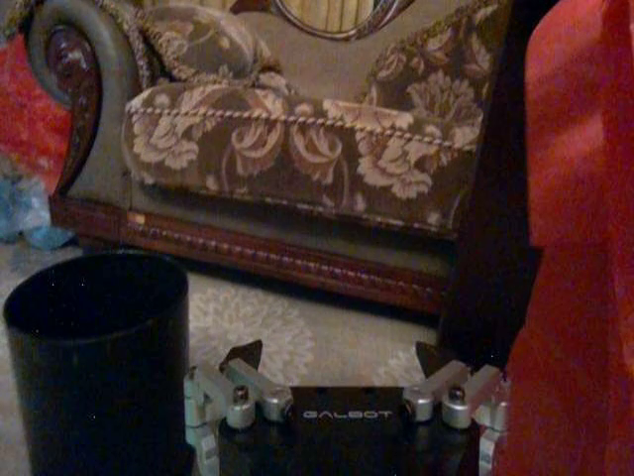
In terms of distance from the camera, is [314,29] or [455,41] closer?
[455,41]

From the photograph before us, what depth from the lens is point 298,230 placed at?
3.107 feet

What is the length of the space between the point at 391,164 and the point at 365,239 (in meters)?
0.197

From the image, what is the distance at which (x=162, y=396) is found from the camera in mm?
451

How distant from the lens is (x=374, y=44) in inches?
62.97

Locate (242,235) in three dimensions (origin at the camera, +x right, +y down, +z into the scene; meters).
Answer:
(-0.237, -0.020, 0.973)

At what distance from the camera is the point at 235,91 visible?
0.859m

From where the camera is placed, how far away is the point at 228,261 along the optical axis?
989mm

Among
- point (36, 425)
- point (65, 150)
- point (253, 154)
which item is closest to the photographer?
point (36, 425)

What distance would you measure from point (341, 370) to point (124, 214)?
75.1 cm

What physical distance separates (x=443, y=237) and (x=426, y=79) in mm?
712

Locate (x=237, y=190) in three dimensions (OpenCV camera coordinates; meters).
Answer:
(-0.220, -0.105, 0.849)

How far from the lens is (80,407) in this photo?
388mm

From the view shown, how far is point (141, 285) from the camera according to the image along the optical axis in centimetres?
57.3

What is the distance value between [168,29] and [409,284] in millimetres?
898

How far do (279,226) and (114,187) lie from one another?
0.518 m

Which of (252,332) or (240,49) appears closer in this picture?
(252,332)

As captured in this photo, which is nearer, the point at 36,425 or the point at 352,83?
the point at 36,425

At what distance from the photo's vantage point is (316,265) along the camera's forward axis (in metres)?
0.957

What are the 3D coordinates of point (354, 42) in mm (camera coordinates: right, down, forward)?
(170, -768, 1627)

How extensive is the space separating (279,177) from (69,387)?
1.807 ft

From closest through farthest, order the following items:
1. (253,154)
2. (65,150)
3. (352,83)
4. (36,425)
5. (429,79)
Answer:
1. (36,425)
2. (253,154)
3. (65,150)
4. (429,79)
5. (352,83)

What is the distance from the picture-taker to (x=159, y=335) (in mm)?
428
